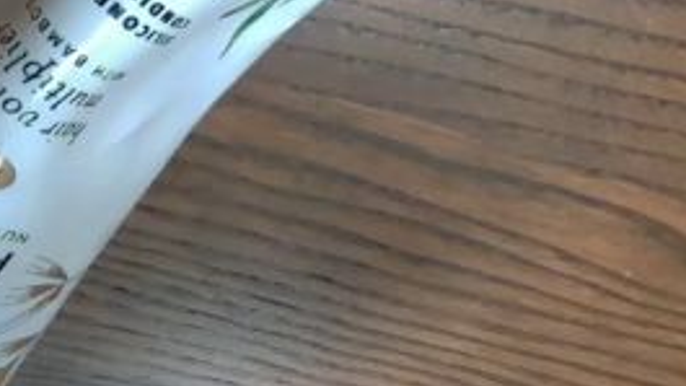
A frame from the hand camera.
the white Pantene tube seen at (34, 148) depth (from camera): 12.9cm
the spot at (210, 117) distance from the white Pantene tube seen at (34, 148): 4.9cm
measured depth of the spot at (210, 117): 17.4cm
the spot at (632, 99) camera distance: 18.6cm
